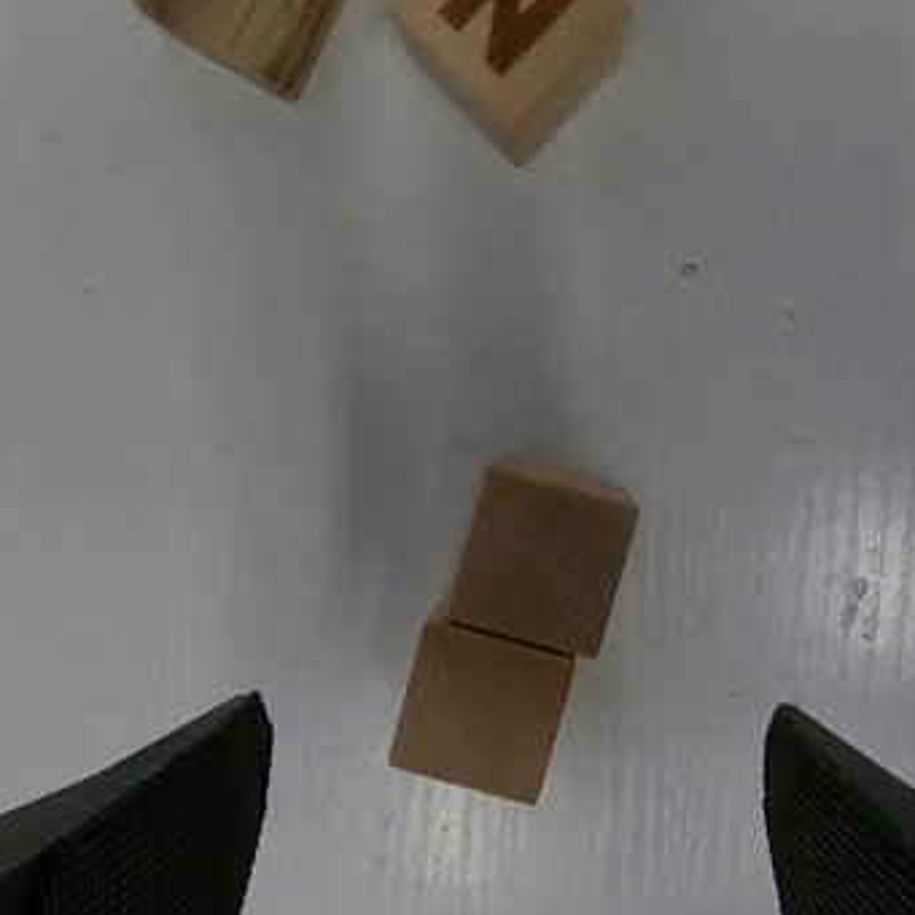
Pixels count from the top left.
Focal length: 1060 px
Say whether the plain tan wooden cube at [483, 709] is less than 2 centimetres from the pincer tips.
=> No
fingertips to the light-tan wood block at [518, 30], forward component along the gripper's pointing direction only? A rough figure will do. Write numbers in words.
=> Eleven centimetres
